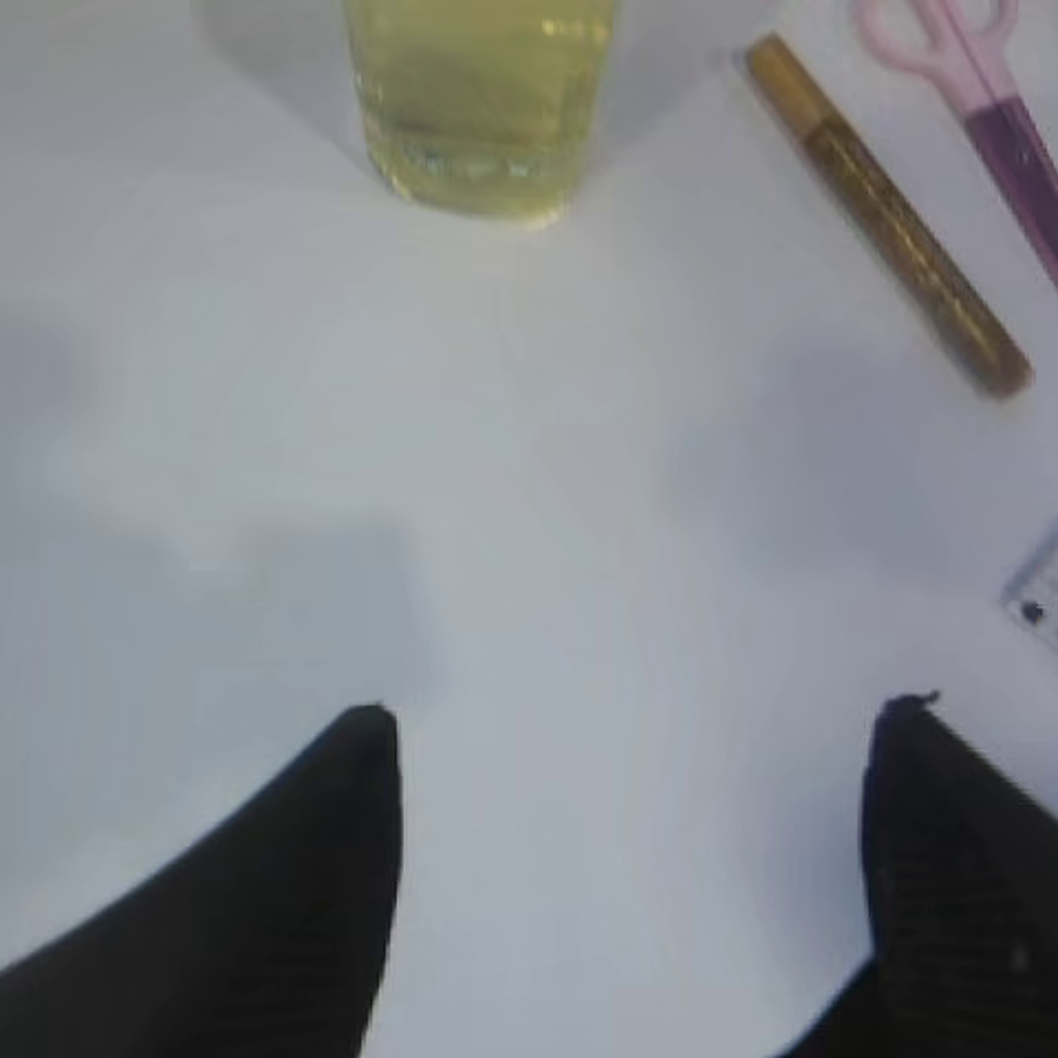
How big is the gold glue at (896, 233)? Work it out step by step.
Real size: about 12.6 cm
Edge pixels: (755, 47), (1016, 391)
Size in the image = sqrt((1016 - 755)^2 + (391 - 47)^2) = 432 px
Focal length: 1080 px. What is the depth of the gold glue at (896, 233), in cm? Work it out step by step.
Distance = focal length * real size / size in the image = 1080 * 12.6 / 432 = 31.5 cm
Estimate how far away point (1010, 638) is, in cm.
30.8
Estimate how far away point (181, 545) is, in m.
0.280
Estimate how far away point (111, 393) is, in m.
0.285
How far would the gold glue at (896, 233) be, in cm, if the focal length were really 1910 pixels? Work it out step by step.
Distance = focal length * real size / size in the image = 1910 * 12.6 / 432 = 55.7 cm
